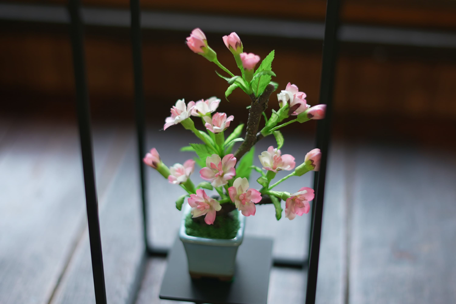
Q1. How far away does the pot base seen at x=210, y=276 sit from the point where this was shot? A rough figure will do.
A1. About 0.64 m

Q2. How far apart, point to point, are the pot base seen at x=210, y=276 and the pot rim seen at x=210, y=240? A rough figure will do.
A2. About 0.05 m

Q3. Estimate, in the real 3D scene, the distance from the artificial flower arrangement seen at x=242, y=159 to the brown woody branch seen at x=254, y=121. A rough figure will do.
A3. About 0.05 m

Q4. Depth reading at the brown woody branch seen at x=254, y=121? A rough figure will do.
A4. About 0.59 m

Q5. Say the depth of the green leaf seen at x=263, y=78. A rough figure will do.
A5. About 0.57 m

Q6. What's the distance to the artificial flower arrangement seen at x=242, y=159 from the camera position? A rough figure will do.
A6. About 0.63 m

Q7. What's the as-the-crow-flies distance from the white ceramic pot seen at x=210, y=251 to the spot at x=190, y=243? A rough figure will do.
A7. About 0.02 m

